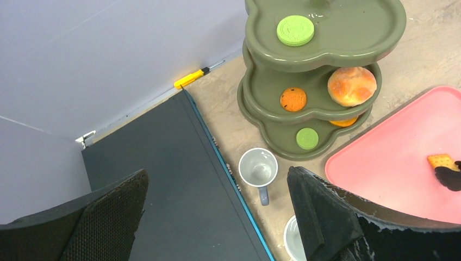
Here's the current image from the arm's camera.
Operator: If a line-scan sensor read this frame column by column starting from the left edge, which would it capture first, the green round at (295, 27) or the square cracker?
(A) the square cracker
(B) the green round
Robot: (B) the green round
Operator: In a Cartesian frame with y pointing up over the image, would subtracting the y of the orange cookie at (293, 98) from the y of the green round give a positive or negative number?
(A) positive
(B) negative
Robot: (A) positive
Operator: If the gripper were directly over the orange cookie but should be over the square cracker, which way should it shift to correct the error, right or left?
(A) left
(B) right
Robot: (B) right
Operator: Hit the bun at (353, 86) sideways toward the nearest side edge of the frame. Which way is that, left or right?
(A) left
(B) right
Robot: (B) right
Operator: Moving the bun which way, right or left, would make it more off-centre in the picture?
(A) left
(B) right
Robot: (B) right
